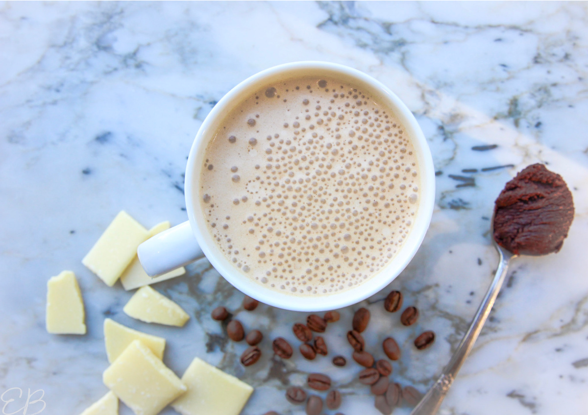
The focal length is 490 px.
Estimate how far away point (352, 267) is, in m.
0.180
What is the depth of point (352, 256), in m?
0.180
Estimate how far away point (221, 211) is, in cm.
17.8
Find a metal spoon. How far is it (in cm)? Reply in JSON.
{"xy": [467, 340], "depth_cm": 21.7}
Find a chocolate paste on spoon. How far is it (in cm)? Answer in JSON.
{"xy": [533, 212], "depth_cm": 20.1}
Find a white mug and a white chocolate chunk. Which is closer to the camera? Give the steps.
White mug: at (203, 242), depth ~ 17.1 cm
White chocolate chunk: at (115, 248), depth ~ 22.5 cm
Compare the depths: 17.1 < 22.5
Closer: white mug
